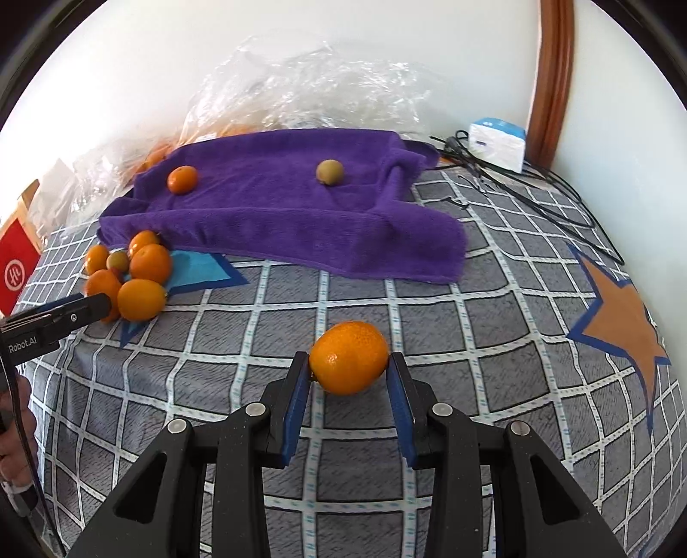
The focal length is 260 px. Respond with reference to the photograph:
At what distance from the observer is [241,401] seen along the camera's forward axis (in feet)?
0.395

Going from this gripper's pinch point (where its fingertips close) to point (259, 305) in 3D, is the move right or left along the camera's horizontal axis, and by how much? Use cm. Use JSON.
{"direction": "left", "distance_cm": 5.8}

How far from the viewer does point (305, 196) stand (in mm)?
233

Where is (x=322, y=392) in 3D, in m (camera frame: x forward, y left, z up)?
(0.126, 0.013, -0.050)

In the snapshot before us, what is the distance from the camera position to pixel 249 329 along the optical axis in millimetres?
150

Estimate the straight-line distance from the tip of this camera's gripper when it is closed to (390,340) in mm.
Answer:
28

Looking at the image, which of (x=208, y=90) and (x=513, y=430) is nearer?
(x=513, y=430)

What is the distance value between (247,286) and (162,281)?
7.6 centimetres

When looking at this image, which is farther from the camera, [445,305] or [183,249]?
[183,249]

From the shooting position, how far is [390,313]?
0.154 meters

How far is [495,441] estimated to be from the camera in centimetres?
6.3

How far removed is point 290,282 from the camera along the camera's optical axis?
0.175 meters

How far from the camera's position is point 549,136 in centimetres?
35.0

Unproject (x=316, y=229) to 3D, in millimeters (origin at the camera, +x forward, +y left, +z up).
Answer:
(165, 20, 40)

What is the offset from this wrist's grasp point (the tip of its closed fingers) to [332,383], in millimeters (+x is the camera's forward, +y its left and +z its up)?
(-25, 8, -1)

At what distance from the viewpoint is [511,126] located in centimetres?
30.3

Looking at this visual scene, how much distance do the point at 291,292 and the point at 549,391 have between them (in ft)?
0.548

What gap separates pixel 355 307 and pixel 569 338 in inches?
5.82

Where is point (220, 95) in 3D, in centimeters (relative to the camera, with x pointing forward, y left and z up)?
(32.8, 22.5, 34.4)

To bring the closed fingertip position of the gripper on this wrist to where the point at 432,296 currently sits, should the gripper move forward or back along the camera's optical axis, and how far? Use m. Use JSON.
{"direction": "forward", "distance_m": 0.032}

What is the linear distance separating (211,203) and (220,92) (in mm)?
279

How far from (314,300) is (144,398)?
5.00 inches

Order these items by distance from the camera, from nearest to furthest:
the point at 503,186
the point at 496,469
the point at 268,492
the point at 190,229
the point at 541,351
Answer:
the point at 496,469, the point at 268,492, the point at 541,351, the point at 190,229, the point at 503,186

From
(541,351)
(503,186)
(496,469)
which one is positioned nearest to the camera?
(496,469)

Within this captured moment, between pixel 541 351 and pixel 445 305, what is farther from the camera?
pixel 445 305

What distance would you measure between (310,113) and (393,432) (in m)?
0.395

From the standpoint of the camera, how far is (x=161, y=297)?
0.503 feet
